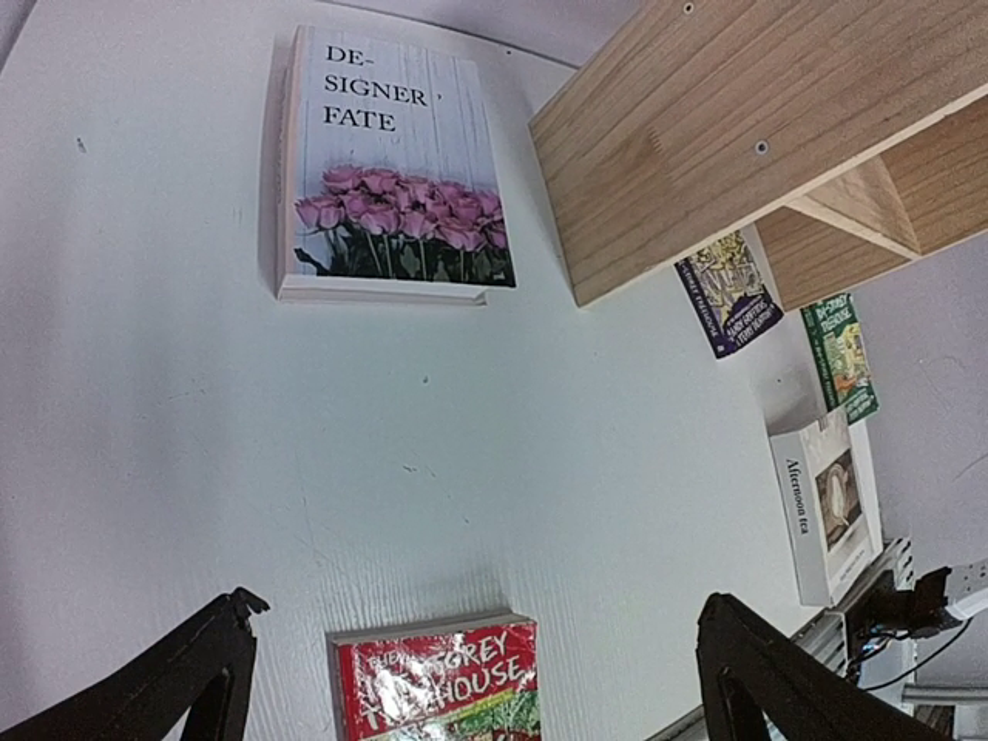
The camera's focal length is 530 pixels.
Would a sideways shift to the camera's right take the gripper toward or away from the flower-cover book near (392, 215)? Away from.
Treating the image as a 2D array with row 0 at the bottom, is the red Treehouse book near (457, 680) in a higher-numbered row than the flower-cover book near (392, 215)? No.
